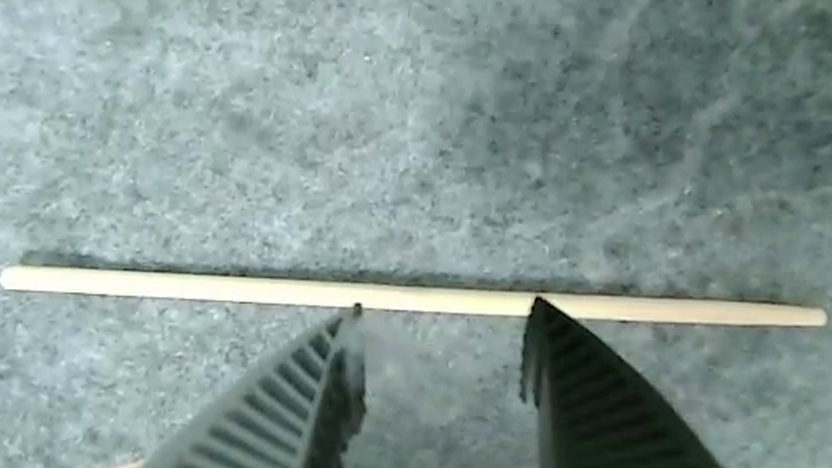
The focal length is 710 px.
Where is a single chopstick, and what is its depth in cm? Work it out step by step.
Position in the image: (389, 293)
Opposite edges: (0, 277), (826, 319)
Size in the image = sqrt((826 - 0)^2 + (319 - 277)^2) = 827 px
Real size: about 20.0 cm
Depth = focal length * real size / size in the image = 710 * 20.0 / 827 = 17.2 cm
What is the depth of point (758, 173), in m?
0.157
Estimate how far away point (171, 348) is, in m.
0.184
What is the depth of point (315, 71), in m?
0.146
